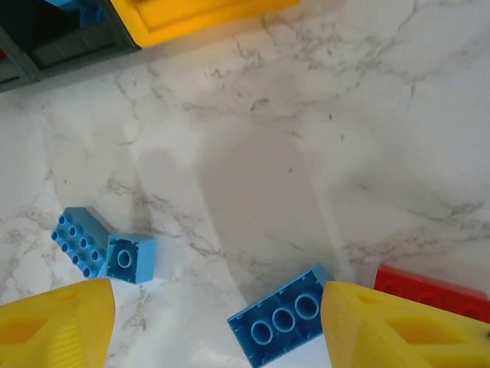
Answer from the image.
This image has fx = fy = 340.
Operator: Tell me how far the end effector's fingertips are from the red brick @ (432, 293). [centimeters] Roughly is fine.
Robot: Something like 13 centimeters.
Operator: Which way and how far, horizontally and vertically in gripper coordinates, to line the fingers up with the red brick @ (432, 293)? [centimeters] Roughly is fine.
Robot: The alignment correction needed for the red brick @ (432, 293) in the end effector's frame is 10 centimeters right and 5 centimeters down.
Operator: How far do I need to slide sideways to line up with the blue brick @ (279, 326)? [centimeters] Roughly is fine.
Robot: 3 centimeters right to line up with the blue brick @ (279, 326).
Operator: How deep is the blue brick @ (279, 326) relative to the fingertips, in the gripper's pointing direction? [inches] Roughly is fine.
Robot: 3 inches along the approach axis.
